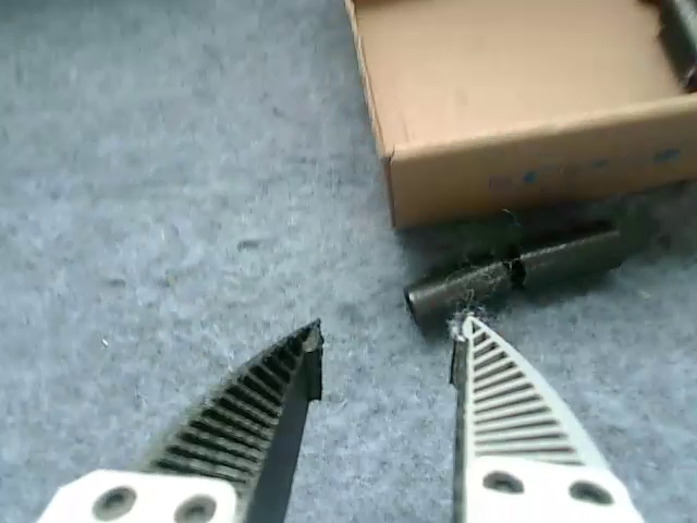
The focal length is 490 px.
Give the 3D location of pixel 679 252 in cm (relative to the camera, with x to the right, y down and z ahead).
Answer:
(11.6, -0.4, 17.2)

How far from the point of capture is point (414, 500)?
0.15 metres

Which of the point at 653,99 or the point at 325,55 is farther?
the point at 325,55

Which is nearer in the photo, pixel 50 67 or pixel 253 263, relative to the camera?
pixel 253 263

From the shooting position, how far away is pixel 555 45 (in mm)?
218

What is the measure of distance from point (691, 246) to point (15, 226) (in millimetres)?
280

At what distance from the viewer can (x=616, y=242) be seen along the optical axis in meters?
0.16

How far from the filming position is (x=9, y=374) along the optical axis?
198 millimetres

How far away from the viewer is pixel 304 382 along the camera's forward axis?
0.12m

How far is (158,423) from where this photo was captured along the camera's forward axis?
0.586ft

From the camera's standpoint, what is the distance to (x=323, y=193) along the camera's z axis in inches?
8.15

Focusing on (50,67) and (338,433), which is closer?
(338,433)

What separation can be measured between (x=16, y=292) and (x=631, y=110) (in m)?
0.24

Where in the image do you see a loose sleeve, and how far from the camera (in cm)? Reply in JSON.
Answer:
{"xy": [523, 266], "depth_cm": 16.4}

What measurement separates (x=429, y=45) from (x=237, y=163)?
10.4 cm

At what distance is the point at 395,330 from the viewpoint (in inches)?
6.99

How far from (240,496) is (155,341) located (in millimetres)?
129

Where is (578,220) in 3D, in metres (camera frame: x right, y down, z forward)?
(0.086, -0.016, 0.183)
